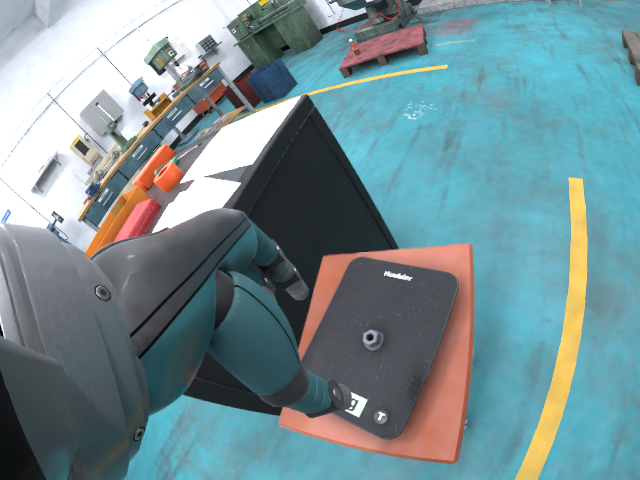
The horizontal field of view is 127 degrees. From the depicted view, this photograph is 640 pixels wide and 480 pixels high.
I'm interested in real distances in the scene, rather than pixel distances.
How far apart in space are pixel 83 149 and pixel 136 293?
5.212 m

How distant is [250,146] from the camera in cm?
52.8

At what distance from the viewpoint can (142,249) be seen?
0.065 m

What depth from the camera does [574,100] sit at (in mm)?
1059

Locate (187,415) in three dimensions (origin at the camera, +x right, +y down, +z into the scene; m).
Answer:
(-0.702, 0.930, 1.217)

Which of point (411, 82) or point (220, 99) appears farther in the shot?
point (220, 99)

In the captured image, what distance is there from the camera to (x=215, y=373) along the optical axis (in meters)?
0.397

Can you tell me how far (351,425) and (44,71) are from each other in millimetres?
6164

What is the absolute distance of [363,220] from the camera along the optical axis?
2.504ft

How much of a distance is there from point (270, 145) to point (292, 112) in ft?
0.328

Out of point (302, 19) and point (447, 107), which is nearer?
point (447, 107)

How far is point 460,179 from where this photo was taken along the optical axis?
1221mm

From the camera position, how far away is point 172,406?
4.272 ft

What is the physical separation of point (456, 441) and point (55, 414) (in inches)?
13.59

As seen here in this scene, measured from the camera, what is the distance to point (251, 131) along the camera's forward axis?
58.2 centimetres

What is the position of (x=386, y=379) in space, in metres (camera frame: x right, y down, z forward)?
(0.078, 0.163, 0.304)

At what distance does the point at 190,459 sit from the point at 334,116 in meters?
2.521

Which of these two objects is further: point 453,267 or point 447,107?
point 447,107

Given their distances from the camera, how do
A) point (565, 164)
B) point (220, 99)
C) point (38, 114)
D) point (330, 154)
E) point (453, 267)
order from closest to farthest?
1. point (453, 267)
2. point (330, 154)
3. point (565, 164)
4. point (38, 114)
5. point (220, 99)

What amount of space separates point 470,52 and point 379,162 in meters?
1.491

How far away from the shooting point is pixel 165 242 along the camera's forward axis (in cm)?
7.3

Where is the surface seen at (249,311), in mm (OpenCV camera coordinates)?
(-22, 22, 86)

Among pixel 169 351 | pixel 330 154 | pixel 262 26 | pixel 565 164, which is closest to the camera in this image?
pixel 169 351
